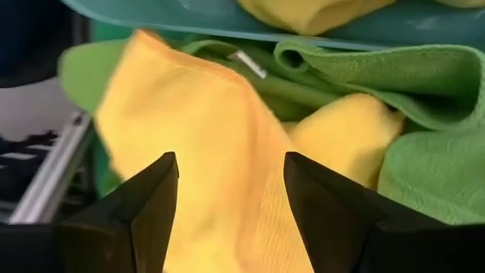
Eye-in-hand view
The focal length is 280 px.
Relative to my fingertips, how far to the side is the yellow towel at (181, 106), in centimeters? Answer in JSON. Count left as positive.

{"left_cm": 2.5}

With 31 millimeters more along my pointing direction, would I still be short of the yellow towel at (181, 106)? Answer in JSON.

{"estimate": true}

